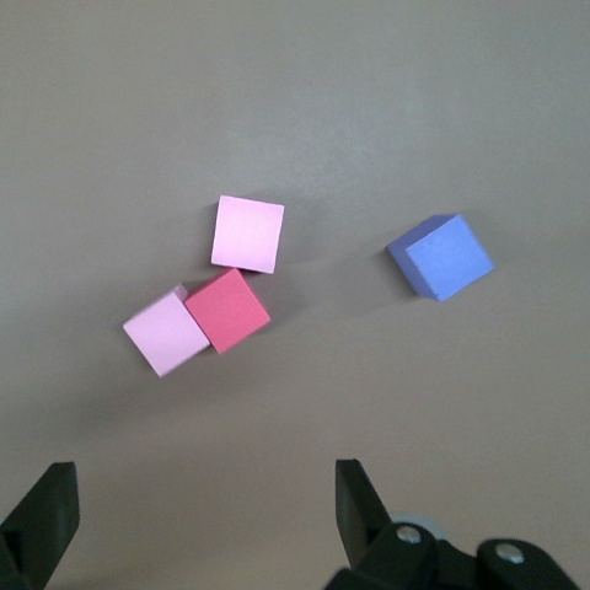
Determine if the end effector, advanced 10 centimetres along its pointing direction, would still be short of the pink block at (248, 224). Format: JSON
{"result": true}
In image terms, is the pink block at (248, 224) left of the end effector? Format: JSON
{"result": false}
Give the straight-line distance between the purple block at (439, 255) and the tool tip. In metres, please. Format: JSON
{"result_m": 0.347}
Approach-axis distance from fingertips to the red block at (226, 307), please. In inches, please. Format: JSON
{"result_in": 11.1}
